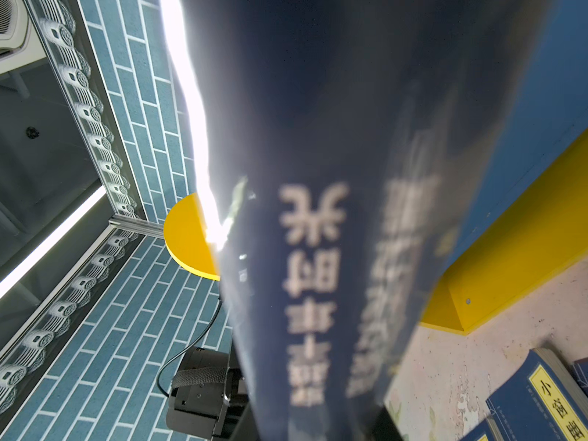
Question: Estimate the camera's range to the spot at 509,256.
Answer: The depth is 35 centimeters.

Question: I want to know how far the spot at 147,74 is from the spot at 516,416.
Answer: ~87 centimeters

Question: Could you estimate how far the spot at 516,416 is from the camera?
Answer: Close to 29 centimeters.

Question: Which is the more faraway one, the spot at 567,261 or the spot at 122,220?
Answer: My answer is the spot at 122,220.

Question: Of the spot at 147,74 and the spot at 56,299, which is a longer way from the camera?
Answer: I'd go with the spot at 56,299.

